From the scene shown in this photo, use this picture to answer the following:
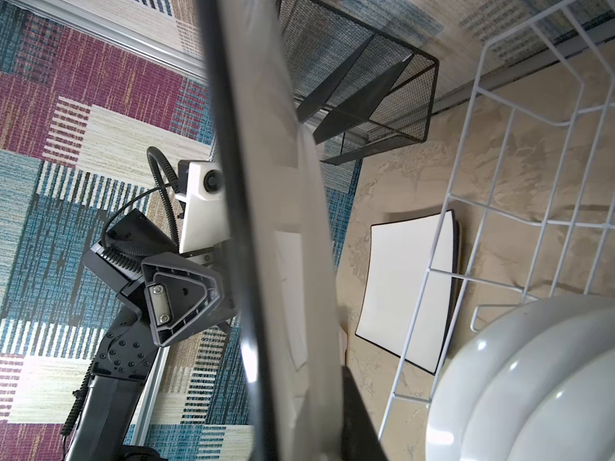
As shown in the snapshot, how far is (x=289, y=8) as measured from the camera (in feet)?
1.45

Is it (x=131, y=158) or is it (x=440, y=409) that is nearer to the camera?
(x=440, y=409)

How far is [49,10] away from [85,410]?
2.410 ft

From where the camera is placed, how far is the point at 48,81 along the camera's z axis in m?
0.61

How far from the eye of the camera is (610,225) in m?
0.24

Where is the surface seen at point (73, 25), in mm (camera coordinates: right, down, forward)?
(-499, -412, 610)

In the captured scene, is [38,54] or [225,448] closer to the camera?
[38,54]

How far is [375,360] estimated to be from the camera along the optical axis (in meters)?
0.54

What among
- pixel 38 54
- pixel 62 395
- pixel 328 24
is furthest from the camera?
pixel 62 395

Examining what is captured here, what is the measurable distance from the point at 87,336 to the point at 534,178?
0.90 m

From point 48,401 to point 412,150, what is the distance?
95.5cm

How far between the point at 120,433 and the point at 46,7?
77.1 centimetres

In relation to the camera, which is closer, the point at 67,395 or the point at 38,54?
the point at 38,54

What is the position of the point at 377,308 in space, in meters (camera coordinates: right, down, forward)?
(0.132, 0.137, 0.523)

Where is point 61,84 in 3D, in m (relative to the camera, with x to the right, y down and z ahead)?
(-0.532, -0.297, 0.621)

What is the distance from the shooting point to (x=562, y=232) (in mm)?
291

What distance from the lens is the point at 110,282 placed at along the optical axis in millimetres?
285

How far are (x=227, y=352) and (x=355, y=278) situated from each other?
1.316 feet

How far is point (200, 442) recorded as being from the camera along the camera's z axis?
76.2cm

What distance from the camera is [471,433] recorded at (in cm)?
16.1

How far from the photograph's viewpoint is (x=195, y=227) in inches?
10.51

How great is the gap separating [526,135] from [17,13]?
962mm

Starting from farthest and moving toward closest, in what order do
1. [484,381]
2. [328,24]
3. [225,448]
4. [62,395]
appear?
[225,448] → [62,395] → [328,24] → [484,381]
